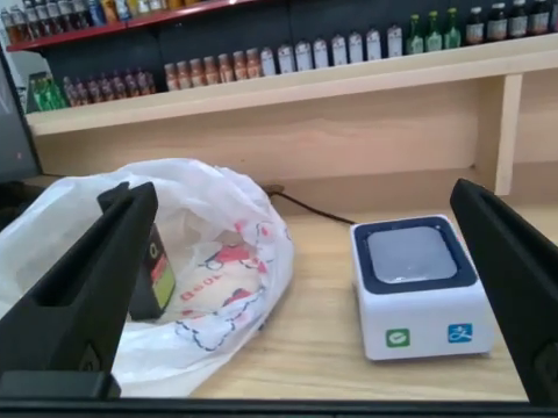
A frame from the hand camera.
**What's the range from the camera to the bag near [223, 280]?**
~44.5 centimetres.

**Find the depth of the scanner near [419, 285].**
~29.5 centimetres.

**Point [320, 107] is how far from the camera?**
~60.6 centimetres.

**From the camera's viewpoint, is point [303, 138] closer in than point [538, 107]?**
No.

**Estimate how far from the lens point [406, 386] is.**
~28.7 centimetres.

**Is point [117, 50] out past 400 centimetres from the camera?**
No.

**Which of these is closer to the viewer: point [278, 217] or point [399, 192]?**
Point [278, 217].

